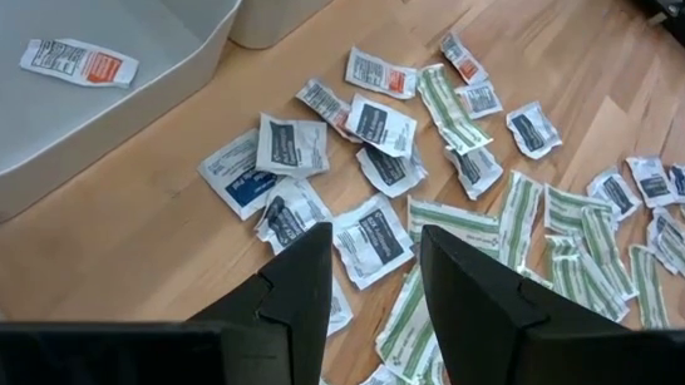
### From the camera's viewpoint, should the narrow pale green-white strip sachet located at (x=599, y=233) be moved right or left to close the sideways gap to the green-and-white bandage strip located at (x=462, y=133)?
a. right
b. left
b.

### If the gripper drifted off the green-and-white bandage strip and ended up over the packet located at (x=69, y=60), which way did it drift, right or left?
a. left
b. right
a.

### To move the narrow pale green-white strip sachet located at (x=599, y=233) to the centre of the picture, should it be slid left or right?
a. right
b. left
b.

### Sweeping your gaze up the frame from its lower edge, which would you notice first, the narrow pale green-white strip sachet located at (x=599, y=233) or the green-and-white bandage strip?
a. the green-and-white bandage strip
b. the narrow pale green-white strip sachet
b.

